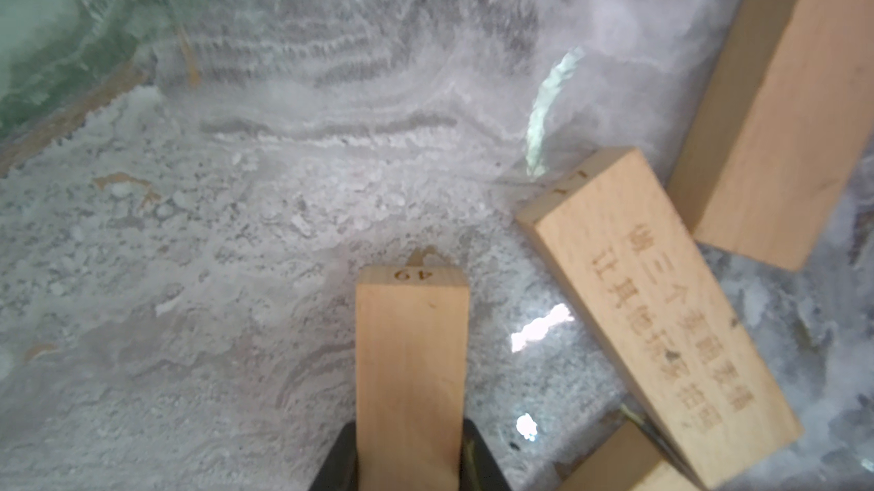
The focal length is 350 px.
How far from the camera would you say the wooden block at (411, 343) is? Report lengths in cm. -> 7.5 centimeters
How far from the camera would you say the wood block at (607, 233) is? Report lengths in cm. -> 7.1 centimeters
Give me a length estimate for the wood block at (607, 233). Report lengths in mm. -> 76 millimeters
